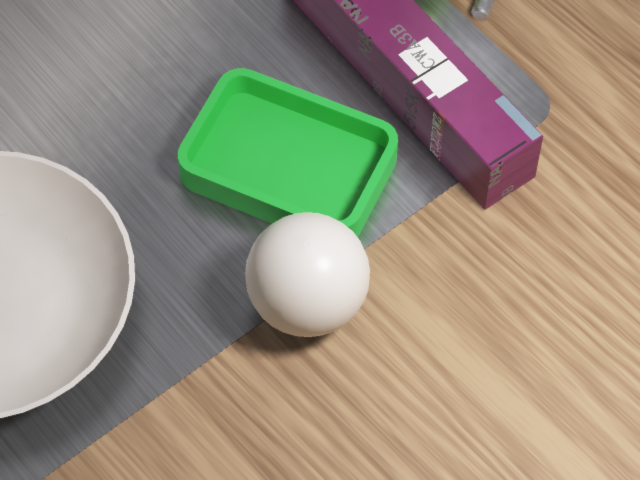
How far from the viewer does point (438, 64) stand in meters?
1.038

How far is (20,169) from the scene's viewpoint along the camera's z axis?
1.026 meters

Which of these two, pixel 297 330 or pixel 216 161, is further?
pixel 216 161

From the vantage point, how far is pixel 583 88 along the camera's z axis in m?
1.085

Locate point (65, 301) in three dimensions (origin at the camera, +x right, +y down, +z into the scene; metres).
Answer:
(-0.140, 0.034, 1.007)

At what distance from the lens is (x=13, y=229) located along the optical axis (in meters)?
1.029

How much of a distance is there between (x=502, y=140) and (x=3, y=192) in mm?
280

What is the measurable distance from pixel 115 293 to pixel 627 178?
301 mm

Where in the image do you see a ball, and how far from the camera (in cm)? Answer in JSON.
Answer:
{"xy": [307, 274], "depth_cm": 94.9}

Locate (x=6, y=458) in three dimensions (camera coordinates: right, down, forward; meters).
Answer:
(-0.165, 0.115, 0.965)

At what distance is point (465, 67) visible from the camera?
1.037m

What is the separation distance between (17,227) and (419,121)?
9.28 inches

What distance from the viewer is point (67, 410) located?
97.9cm

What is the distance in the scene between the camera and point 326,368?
99.2 cm

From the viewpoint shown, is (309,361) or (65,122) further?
(65,122)

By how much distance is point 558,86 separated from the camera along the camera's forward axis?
108.6cm

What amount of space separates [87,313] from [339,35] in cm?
22.8

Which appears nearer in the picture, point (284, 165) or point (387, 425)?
point (387, 425)
